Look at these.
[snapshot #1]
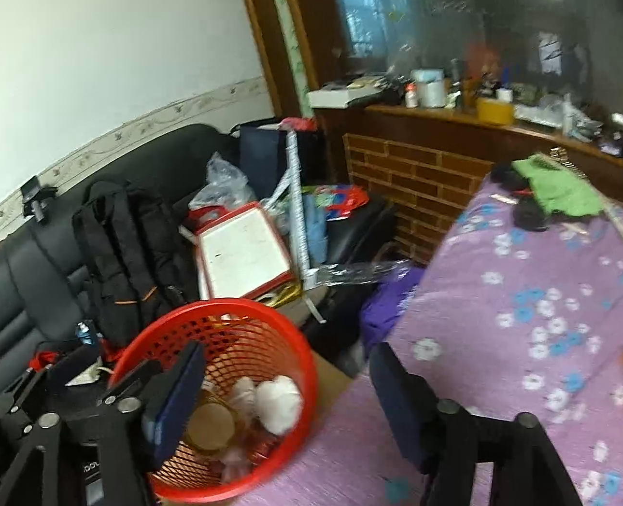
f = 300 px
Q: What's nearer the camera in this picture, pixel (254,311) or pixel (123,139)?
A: Pixel (254,311).
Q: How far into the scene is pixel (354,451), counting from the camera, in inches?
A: 7.5 inches.
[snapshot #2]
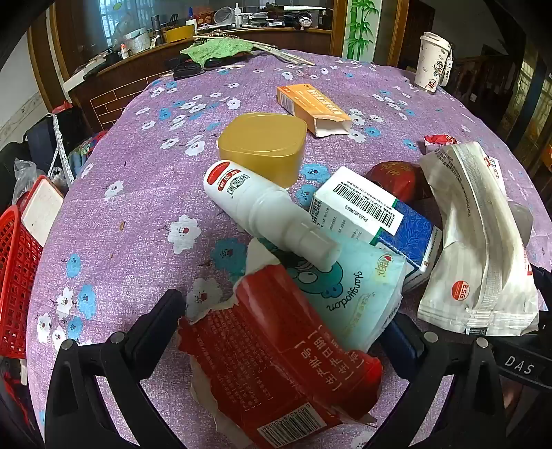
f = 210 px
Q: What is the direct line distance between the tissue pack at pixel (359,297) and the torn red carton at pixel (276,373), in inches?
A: 1.7 inches.
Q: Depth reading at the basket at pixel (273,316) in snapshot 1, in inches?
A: 10.7 inches.
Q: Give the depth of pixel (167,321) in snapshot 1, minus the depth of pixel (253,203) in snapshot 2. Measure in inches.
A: 7.1 inches.
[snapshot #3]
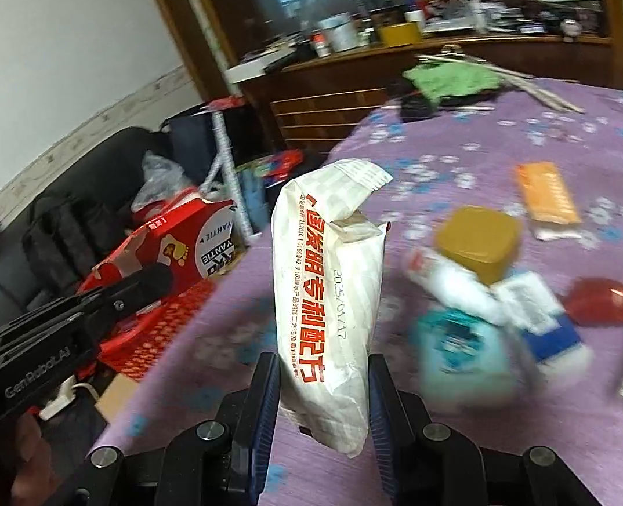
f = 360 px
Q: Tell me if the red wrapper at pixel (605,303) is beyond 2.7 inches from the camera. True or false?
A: True.
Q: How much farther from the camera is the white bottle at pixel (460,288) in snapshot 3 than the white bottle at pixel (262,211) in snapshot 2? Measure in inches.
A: 4.7 inches.
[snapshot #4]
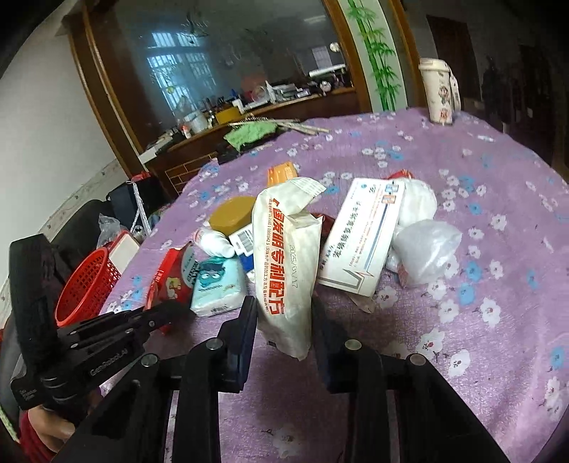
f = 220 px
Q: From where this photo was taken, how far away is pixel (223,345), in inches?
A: 3.0 inches.
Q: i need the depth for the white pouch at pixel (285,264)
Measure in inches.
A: 4.9 inches.
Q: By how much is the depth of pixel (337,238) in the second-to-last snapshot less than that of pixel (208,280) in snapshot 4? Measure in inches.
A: 3.1 inches.
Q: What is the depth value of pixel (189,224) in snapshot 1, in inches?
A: 35.9 inches.
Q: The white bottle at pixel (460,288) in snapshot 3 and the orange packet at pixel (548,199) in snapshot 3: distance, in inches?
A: 5.7 inches.
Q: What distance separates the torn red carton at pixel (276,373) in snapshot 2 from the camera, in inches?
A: 2.7 inches.
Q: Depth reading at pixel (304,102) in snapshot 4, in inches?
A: 27.8 inches.
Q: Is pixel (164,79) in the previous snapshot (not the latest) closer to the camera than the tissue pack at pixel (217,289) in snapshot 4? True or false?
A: False.
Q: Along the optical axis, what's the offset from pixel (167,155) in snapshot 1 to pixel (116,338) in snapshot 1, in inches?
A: -11.3 inches.
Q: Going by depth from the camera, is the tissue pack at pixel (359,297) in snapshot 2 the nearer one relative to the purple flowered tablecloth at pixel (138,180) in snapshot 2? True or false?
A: True.
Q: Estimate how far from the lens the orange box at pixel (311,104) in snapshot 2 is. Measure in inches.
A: 7.6 inches.
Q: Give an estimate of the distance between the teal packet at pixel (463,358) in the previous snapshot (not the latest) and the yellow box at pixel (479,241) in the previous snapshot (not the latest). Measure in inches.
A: 3.9 inches.
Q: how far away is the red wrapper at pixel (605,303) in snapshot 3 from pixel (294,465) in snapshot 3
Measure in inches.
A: 9.0 inches.
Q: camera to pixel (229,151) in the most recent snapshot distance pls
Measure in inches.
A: 22.6 inches.
